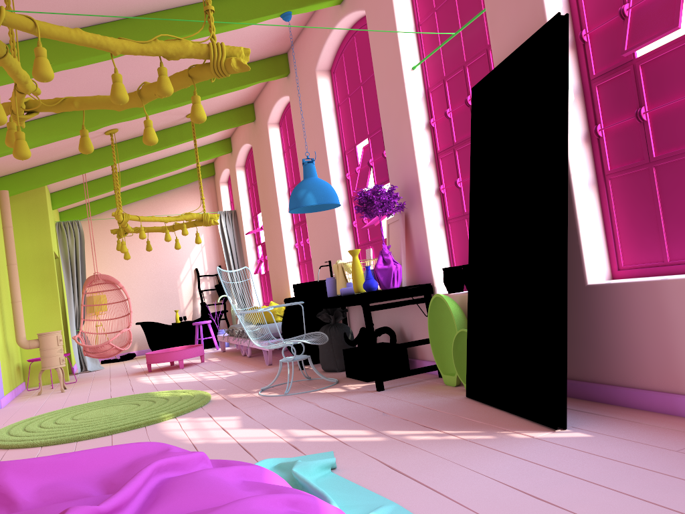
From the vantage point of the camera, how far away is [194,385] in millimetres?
6831

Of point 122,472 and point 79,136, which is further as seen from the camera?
point 79,136

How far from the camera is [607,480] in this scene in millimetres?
2320

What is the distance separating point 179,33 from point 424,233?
2.92m

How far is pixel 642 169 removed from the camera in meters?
3.34

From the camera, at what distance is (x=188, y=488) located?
1679 millimetres

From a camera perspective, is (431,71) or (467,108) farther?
(431,71)

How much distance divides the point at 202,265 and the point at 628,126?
1129 cm

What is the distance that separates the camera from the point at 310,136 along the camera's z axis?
7580 mm

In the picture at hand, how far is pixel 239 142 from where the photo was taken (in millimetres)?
11173

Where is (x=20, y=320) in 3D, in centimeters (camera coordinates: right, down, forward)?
(-433, 77, 797)

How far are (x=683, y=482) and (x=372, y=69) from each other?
505cm

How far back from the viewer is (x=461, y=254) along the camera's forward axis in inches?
201

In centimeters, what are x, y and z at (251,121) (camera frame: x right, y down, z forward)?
(-153, -238, 994)

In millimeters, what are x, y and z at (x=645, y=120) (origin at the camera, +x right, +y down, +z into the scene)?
(1663, -789, 3258)

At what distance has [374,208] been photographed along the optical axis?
5.24 m

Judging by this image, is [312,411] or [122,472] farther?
[312,411]

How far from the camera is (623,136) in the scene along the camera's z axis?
3.43 m

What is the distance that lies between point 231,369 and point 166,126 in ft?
13.1

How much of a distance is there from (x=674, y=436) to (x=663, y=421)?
25cm

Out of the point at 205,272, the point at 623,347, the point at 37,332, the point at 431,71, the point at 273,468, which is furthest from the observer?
the point at 205,272

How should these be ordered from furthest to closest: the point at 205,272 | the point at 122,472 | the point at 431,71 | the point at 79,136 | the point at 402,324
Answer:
the point at 205,272
the point at 79,136
the point at 402,324
the point at 431,71
the point at 122,472

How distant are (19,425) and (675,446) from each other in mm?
5181
